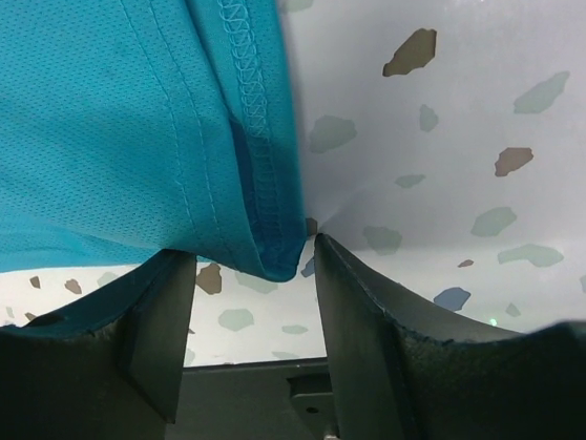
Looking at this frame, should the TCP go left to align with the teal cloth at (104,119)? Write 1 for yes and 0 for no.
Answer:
1
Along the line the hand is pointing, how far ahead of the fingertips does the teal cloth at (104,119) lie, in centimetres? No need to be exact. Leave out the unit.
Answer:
2
